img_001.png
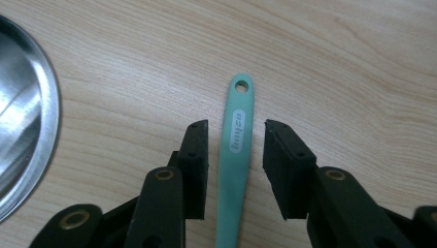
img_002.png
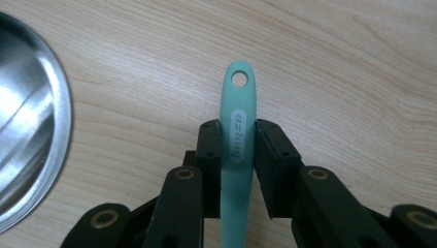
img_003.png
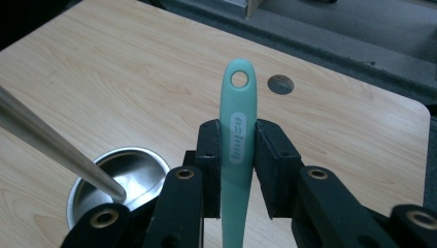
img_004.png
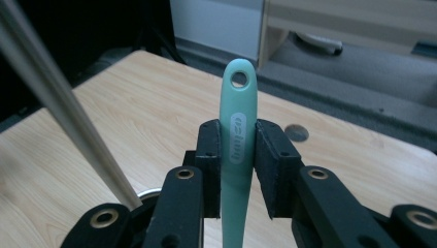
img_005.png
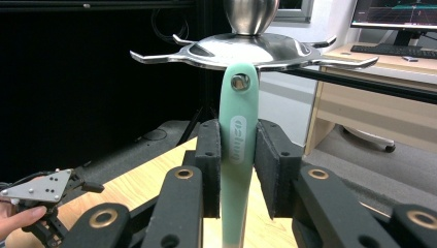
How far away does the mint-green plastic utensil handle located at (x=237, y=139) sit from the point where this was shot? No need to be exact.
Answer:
10 cm
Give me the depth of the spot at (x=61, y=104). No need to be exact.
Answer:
131 cm
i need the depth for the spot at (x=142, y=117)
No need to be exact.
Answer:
177 cm
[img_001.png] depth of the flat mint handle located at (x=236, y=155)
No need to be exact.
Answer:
13 cm
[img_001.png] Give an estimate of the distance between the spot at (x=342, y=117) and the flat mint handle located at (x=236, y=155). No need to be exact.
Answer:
7 cm
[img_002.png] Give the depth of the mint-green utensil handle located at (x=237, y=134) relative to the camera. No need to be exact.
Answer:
10 cm
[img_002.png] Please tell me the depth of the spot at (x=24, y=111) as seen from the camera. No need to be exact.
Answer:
14 cm
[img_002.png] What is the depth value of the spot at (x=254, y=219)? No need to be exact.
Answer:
12 cm
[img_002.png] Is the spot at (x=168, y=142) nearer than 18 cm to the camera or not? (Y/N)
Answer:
Y
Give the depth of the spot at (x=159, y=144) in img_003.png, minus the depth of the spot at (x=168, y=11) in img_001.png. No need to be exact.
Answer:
21 cm
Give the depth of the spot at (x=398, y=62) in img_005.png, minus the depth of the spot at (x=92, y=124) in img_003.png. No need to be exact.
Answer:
77 cm
